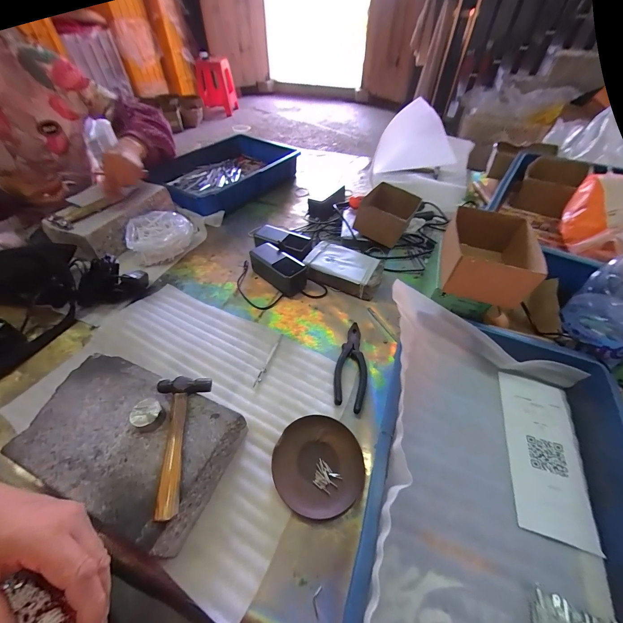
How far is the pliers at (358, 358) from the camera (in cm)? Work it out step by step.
Edge pixels: (360, 331), (353, 412)
Real size parallel to the image plane ≈ 13.5 cm
Size in the image = √((360 − 353)² + (412 − 331)²) = 81 px
Focal length ≈ 280 px
Distance = focal length × real size ÷ size in the image = 280 × 13.5 ÷ 81 = 46.7 cm
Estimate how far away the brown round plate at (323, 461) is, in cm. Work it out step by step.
Edge pixels: (316, 414), (316, 521)
Real size parallel to the image plane ≈ 13.7 cm
Size in the image = 521 − 414 = 107 px
Distance = focal length × real size ÷ size in the image = 280 × 13.7 ÷ 107 = 35.9 cm
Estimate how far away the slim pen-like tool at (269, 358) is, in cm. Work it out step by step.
Edge pixels: (282, 334), (253, 388)
Real size parallel to the image plane ≈ 10.2 cm
Size in the image = √((282 − 253)² + (388 − 334)²) = 61 px
Distance = focal length × real size ÷ size in the image = 280 × 10.2 ÷ 61 = 46.8 cm
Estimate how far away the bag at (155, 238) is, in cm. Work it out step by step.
Edge pixels: (124, 238), (192, 238)
Real size parallel to the image plane ≈ 16.0 cm
Size in the image = 192 − 124 = 68 px
Distance = focal length × real size ÷ size in the image = 280 × 16.0 ÷ 68 = 65.9 cm
